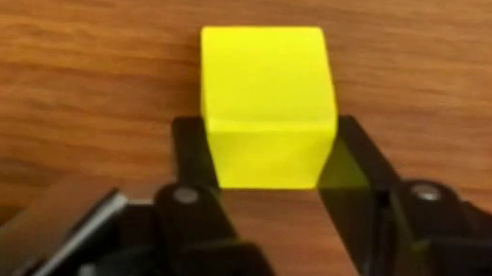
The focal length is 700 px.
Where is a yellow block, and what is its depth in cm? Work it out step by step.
Position in the image: (268, 86)
Edges: (269, 27), (269, 188)
Span in the image = 188 - 27 = 161 px
Real span ≈ 3.9 cm
Distance = focal length * real span / span in the image = 700 * 3.9 / 161 = 17.0 cm
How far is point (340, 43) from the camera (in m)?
0.18
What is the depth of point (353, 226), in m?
0.15
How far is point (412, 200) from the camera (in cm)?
12.6
